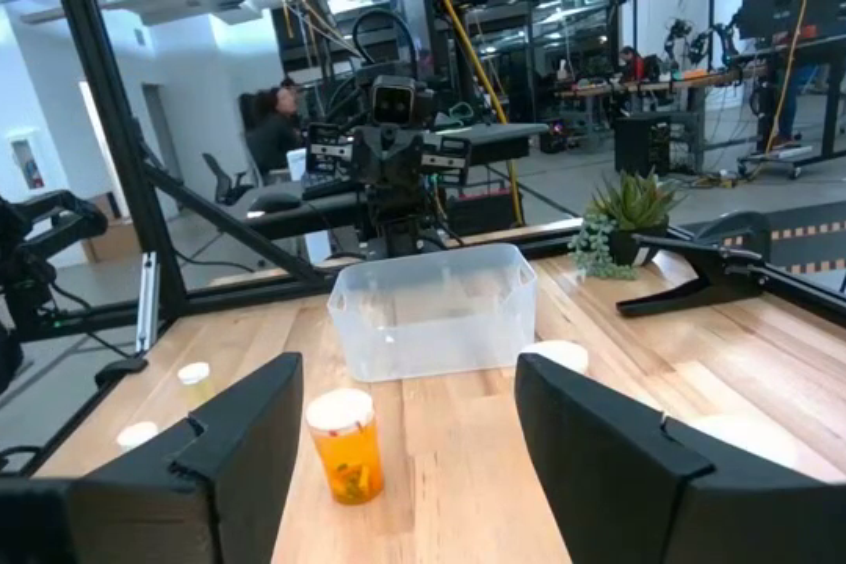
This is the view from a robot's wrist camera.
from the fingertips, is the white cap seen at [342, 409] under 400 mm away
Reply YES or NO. YES
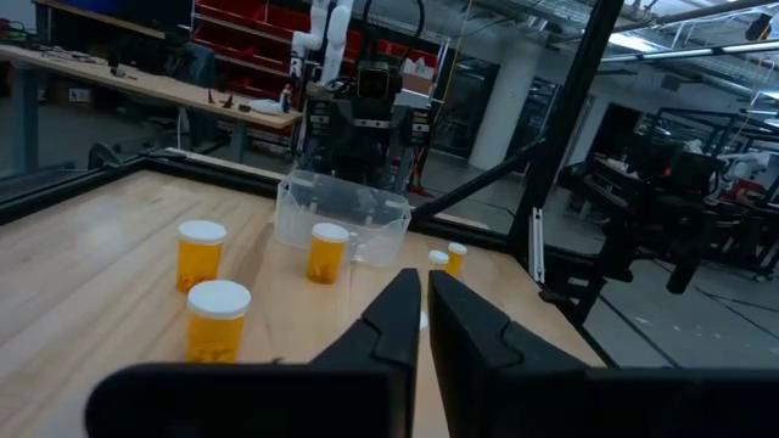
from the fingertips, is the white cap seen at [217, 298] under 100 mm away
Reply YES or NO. NO
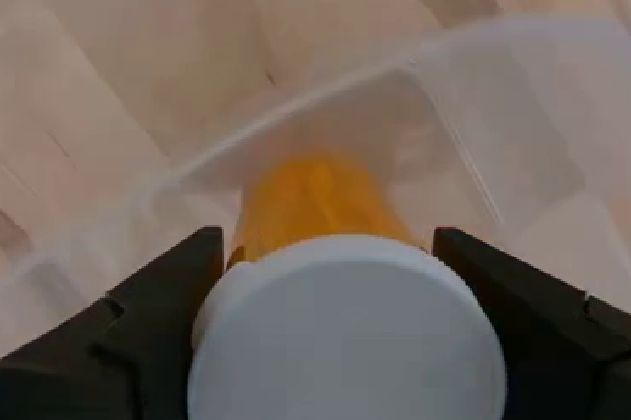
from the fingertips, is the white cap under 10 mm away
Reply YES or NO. NO
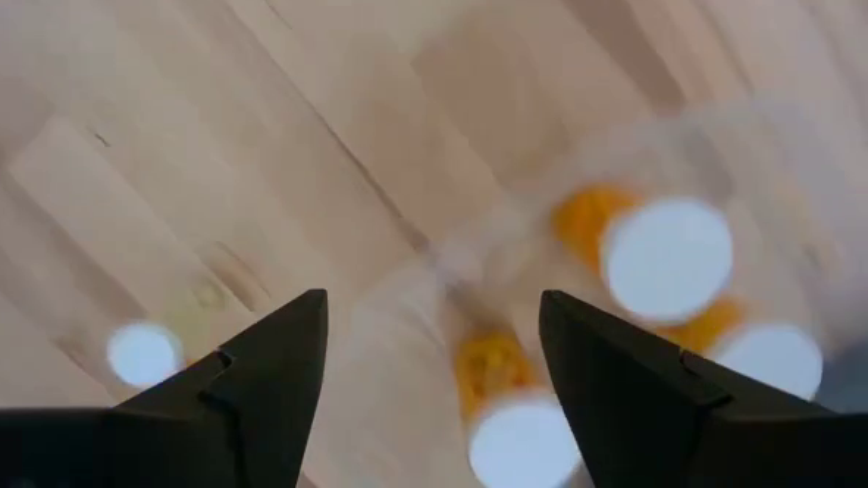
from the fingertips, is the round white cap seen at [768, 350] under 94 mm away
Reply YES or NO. NO
